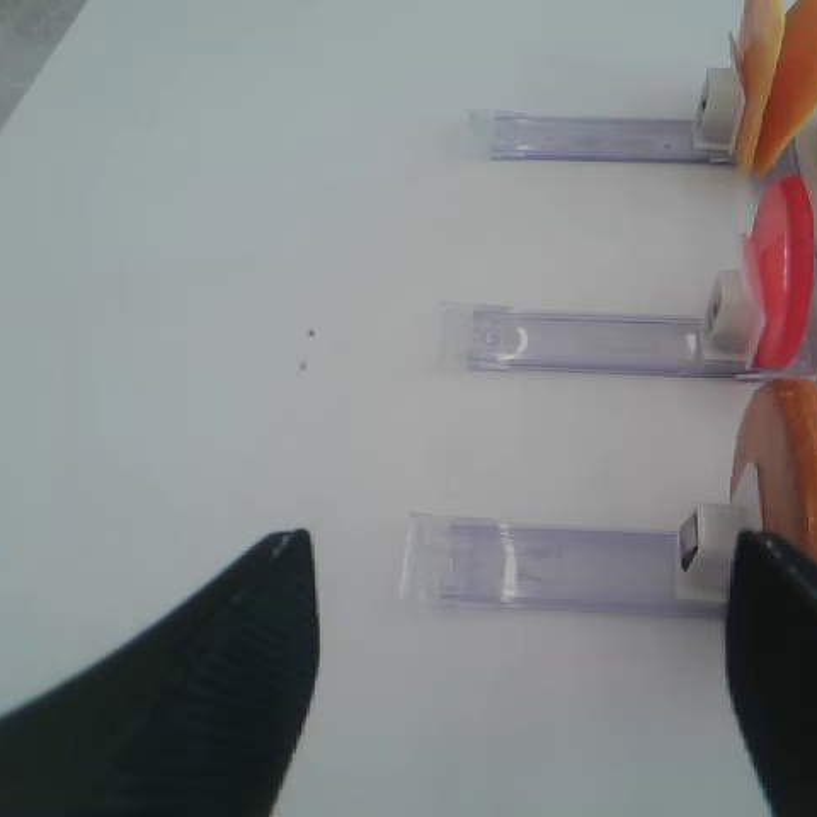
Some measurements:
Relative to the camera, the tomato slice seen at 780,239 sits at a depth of 33.5 cm.
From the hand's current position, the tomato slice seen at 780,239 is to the right.
